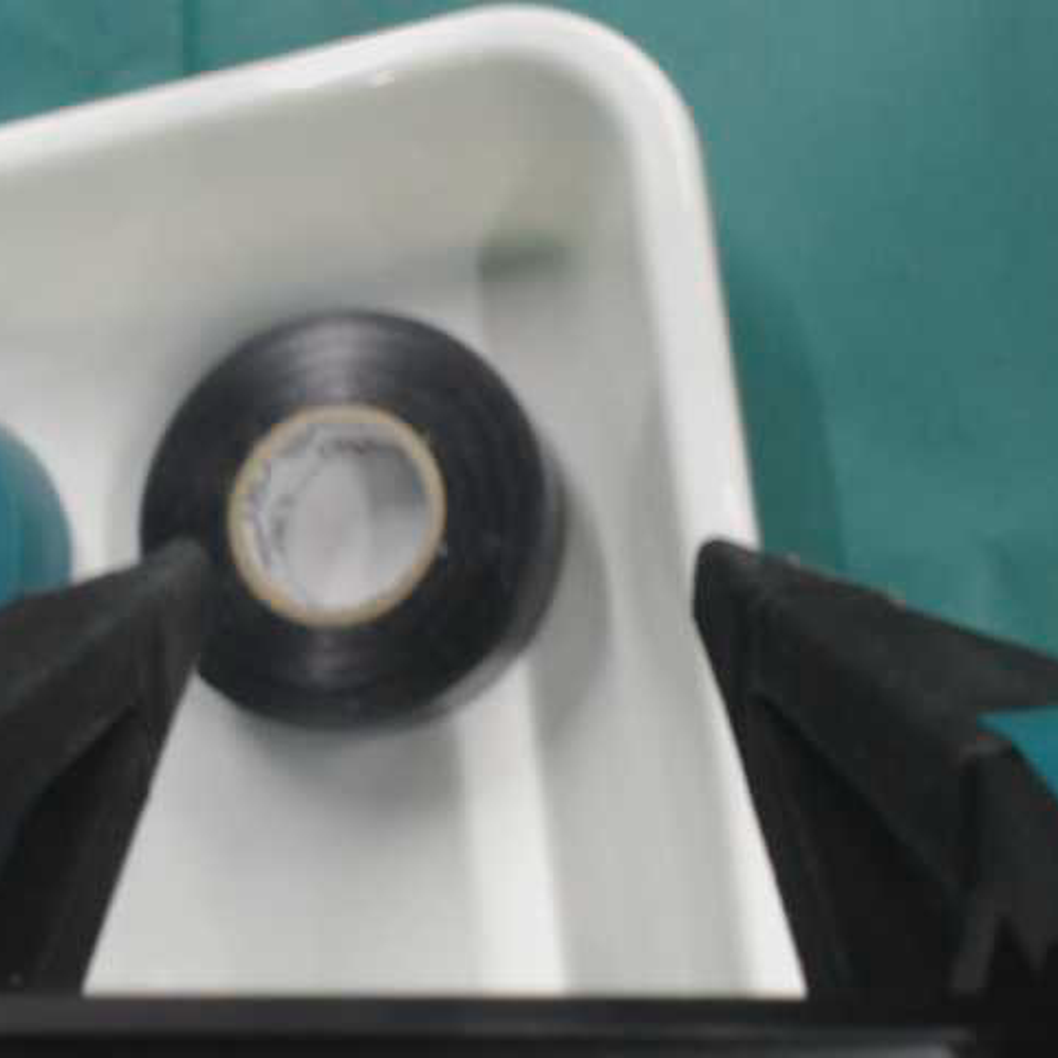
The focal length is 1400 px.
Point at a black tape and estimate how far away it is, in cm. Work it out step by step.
Position in the image: (415, 660)
Edge pixels: (224, 581), (534, 437)
Size in pixels = √((534 - 224)² + (581 - 437)²) = 342 px
Actual size ≈ 5.4 cm
Distance from the camera = focal length × actual size / size in pixels = 1400 × 5.4 / 342 = 22.1 cm
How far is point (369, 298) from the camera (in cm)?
25.1
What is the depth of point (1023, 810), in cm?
8.9
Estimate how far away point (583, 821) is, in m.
0.223
